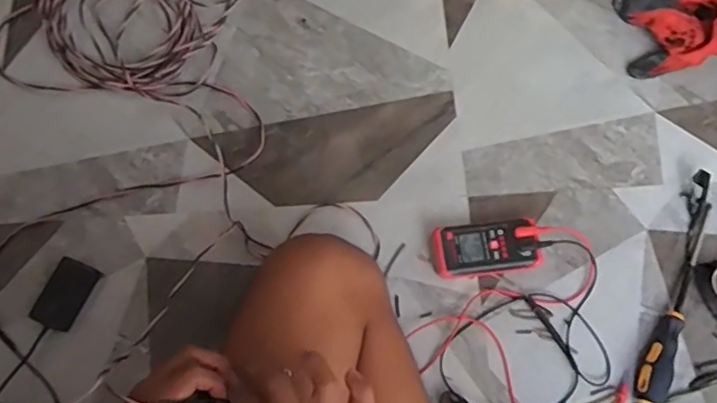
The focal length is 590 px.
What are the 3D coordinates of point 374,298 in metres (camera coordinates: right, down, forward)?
(0.015, 0.092, 0.559)

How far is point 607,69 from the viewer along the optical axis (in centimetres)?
77.6

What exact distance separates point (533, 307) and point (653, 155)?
0.841ft

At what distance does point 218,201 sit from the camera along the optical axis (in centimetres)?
70.9

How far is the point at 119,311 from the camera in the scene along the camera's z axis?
2.222ft

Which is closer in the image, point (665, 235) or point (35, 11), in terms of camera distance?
point (665, 235)

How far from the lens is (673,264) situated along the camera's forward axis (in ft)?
2.263

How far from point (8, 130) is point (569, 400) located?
2.466 feet

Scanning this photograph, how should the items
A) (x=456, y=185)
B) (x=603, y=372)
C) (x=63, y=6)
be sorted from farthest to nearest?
(x=63, y=6), (x=456, y=185), (x=603, y=372)

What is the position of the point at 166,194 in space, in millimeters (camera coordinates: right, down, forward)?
(-238, -9, 728)

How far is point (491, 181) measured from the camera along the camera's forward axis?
724 mm

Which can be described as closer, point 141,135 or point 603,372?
point 603,372

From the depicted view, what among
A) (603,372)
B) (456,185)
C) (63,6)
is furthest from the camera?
(63,6)

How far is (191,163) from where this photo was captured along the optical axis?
0.738 m

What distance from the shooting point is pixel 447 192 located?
72.0 centimetres

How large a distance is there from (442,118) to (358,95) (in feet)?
0.373

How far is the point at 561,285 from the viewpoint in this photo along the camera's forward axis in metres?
0.686

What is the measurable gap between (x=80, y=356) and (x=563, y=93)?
669 mm

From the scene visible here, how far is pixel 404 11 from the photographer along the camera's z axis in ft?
2.679

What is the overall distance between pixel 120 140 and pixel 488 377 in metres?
0.529

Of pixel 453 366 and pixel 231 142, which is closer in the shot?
pixel 453 366

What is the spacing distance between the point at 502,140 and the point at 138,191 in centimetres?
46.1

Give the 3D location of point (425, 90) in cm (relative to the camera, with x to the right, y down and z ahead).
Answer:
(8.8, -14.5, 77.1)
